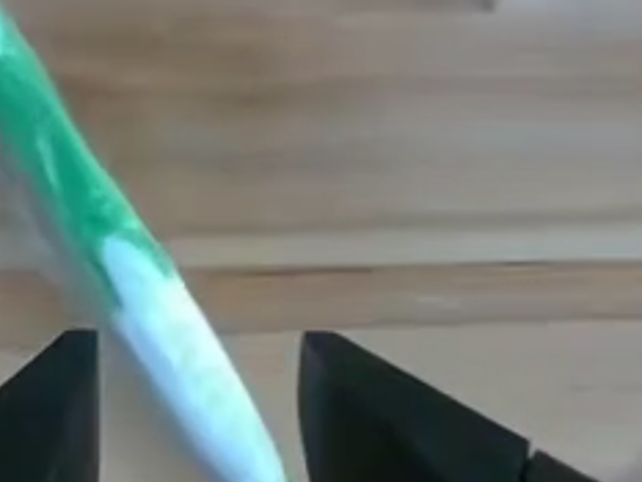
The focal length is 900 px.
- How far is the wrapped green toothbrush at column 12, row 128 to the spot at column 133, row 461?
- 7.3 centimeters
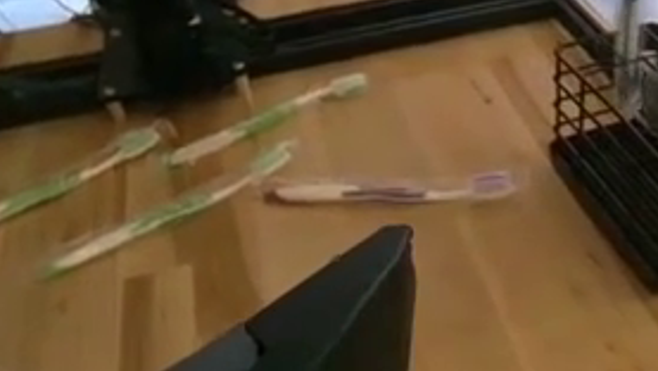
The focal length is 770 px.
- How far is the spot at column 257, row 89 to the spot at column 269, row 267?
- 22.7 centimeters
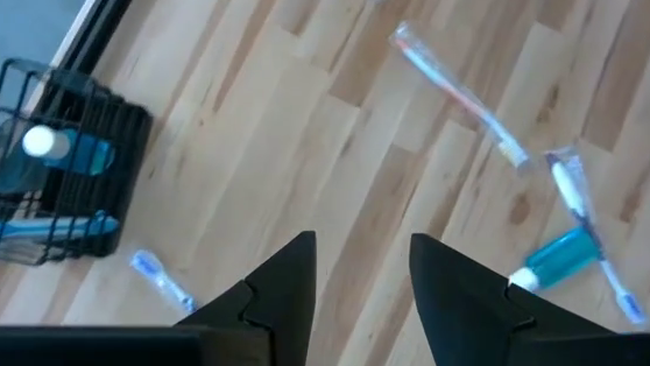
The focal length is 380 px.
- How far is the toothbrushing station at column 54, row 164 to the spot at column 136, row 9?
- 20.0 centimeters
